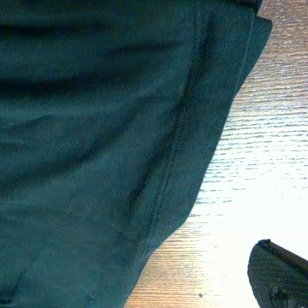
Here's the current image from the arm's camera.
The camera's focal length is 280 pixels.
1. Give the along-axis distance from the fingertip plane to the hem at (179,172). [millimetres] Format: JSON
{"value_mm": 75}
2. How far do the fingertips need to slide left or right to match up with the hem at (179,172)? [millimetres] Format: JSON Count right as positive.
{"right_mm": 35}
